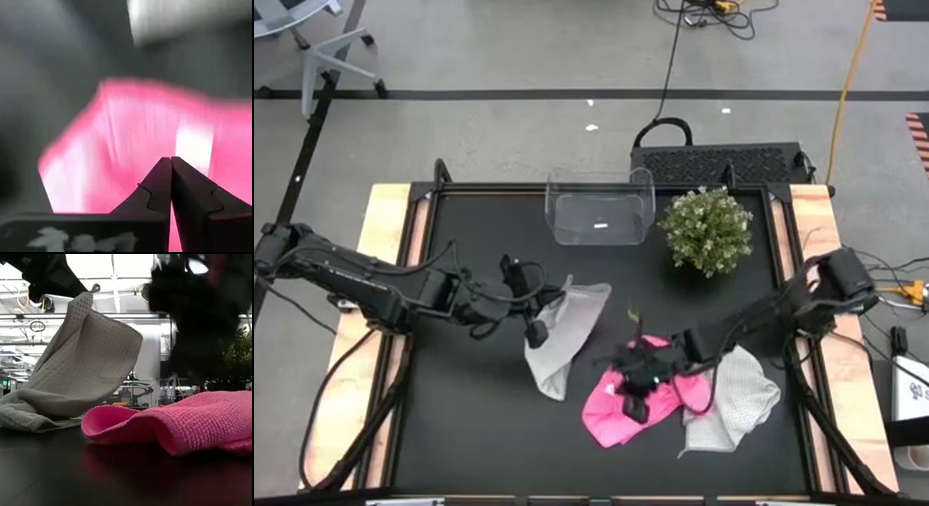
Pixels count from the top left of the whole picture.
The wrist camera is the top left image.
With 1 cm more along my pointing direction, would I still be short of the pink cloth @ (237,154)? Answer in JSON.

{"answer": true}

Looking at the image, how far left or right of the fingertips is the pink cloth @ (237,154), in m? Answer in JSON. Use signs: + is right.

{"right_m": 0.042}

